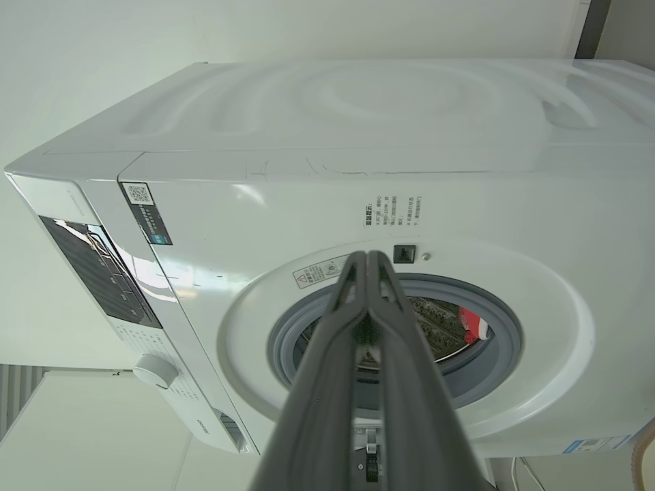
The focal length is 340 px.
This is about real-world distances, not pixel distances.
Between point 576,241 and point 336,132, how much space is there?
0.25 metres

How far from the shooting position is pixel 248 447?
634 mm

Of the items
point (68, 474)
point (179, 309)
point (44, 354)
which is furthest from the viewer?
point (44, 354)

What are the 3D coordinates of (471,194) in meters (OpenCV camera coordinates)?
(0.118, -0.043, 0.267)

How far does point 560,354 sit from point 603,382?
8.6cm

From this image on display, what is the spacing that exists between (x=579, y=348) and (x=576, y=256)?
0.19 m

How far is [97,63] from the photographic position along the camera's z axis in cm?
80.2

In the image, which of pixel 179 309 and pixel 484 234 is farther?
pixel 179 309

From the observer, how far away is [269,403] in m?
0.56

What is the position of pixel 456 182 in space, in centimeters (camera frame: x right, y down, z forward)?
(10.4, -5.1, 26.2)

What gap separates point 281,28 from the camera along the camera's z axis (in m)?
0.73

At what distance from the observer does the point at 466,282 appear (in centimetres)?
35.9

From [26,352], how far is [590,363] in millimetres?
1908

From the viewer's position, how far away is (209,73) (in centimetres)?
60.8

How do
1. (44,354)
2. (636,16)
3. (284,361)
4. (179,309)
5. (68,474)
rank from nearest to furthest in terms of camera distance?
(179,309) → (284,361) → (636,16) → (68,474) → (44,354)

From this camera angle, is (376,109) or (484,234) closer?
(484,234)

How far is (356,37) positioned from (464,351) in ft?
2.26

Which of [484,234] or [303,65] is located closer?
[484,234]

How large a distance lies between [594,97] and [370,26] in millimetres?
492

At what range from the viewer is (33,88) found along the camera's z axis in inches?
33.05

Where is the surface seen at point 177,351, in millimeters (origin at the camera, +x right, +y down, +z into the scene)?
(-191, 136, 452)

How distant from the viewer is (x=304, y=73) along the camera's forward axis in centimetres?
59.1

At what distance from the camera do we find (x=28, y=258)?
1.13m
